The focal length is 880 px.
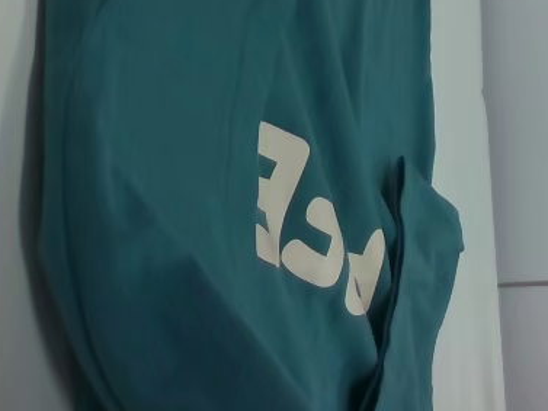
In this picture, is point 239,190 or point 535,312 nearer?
point 239,190

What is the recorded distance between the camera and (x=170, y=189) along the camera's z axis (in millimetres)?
246

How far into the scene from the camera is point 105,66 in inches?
8.22

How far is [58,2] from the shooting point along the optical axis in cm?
21.0

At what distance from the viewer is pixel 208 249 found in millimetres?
265

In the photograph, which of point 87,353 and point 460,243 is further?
point 460,243

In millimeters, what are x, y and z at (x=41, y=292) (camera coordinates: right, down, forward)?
(-56, 21, 210)

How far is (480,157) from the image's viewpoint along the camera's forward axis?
2.912 ft

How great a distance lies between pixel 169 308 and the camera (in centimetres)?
22.2

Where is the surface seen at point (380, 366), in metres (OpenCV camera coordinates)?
(0.050, 0.076, 0.423)

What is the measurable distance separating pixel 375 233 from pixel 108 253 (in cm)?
24.6

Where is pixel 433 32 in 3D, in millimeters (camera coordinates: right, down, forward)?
(126, -138, 710)

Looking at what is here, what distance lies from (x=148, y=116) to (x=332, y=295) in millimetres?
166

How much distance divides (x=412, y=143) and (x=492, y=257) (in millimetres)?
360

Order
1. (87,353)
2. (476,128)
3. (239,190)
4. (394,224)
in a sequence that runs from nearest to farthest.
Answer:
(87,353), (239,190), (394,224), (476,128)

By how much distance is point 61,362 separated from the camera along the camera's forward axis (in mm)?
215

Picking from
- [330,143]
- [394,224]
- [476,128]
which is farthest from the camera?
[476,128]

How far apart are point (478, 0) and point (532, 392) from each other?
421 millimetres

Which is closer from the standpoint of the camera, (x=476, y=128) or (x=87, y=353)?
(x=87, y=353)

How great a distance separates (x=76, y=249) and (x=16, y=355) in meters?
0.027

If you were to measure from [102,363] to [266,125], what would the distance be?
0.443 ft

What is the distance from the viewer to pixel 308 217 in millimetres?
356

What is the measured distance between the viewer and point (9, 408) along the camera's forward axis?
19.5cm
